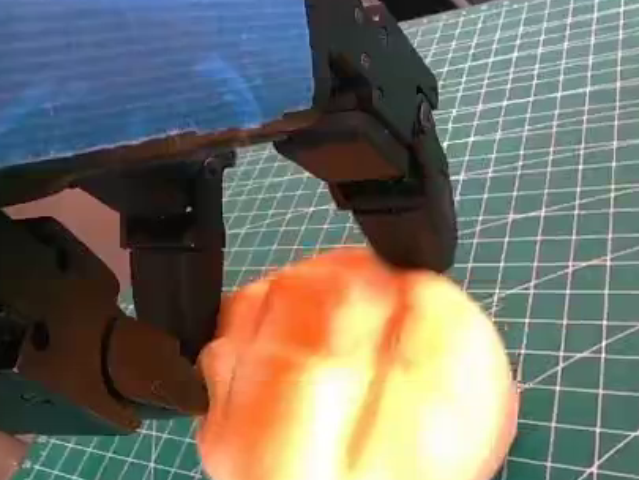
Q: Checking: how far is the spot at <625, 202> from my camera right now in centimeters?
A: Around 18.5 cm
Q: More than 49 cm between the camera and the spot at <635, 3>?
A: No
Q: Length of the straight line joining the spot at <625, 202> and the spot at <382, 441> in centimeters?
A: Around 10.9 cm
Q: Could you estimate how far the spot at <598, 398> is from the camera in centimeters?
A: Around 15.0 cm
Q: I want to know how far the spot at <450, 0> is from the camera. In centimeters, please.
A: Around 133.3 cm
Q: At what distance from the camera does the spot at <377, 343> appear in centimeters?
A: Around 13.6 cm
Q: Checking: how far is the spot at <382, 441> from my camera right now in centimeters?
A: Around 12.8 cm
